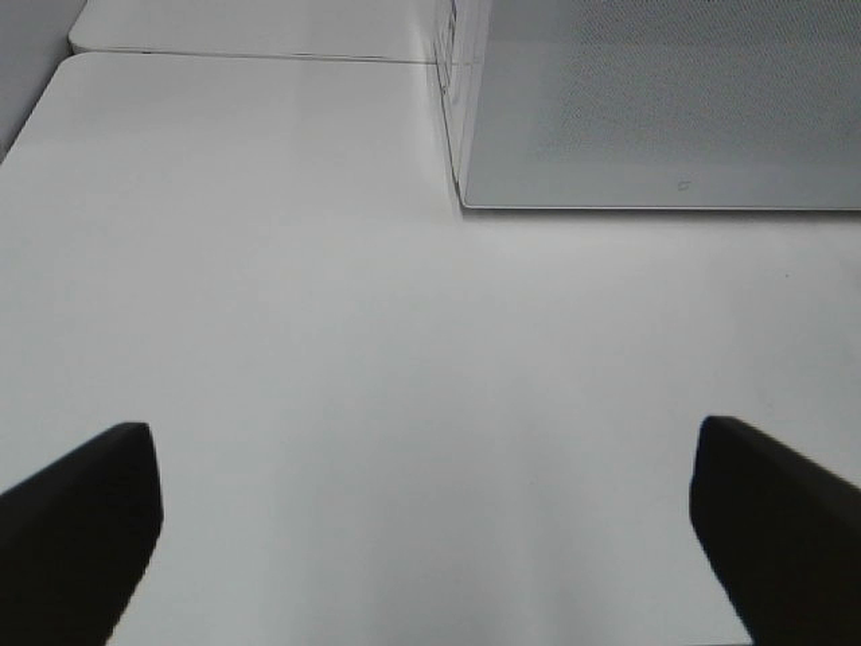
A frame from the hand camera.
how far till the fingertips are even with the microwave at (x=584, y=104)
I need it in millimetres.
340 millimetres
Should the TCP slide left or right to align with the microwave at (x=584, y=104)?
right
